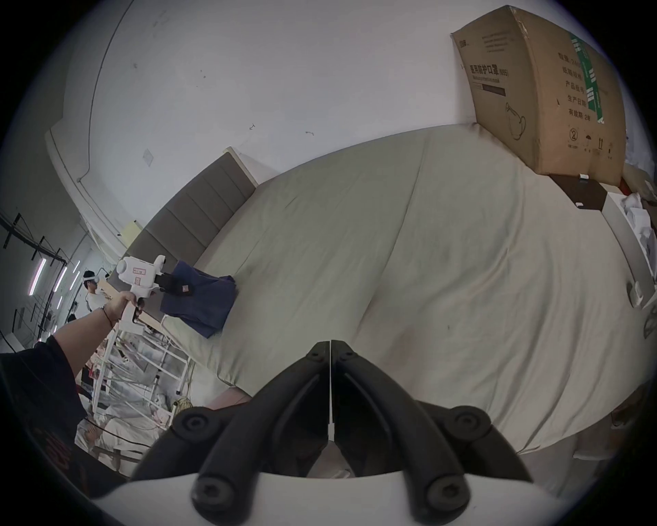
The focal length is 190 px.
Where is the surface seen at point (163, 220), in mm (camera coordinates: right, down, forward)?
(-860, -225, 760)

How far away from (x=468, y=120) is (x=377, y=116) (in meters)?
0.492

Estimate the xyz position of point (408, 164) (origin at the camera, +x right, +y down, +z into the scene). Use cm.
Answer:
(26.7, -33.2, 56.3)

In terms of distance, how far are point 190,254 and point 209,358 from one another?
0.725 metres

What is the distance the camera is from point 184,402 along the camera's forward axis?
34.23 inches

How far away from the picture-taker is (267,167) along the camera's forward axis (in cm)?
124.1

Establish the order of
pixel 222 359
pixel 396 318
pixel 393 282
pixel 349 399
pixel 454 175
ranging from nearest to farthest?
1. pixel 349 399
2. pixel 396 318
3. pixel 393 282
4. pixel 222 359
5. pixel 454 175

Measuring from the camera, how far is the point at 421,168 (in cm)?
50.9

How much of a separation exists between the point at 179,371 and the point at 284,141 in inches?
74.76

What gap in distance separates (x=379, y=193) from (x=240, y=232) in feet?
2.093

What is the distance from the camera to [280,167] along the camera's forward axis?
3.974 ft

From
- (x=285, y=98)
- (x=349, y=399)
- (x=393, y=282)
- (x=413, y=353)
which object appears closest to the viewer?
(x=349, y=399)

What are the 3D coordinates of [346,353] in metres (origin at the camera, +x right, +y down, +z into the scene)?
(0.009, 0.045, 0.090)

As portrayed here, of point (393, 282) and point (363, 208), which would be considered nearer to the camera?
point (393, 282)

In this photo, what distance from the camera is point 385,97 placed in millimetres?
711

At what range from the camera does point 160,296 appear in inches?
28.11

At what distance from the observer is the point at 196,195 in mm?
927

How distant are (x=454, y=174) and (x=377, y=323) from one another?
456mm

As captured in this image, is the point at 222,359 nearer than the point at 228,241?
Yes

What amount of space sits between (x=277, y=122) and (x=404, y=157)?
2.705 ft

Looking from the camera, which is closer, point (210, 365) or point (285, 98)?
point (210, 365)

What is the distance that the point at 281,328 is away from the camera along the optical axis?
0.366 m

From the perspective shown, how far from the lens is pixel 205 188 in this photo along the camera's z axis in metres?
0.981
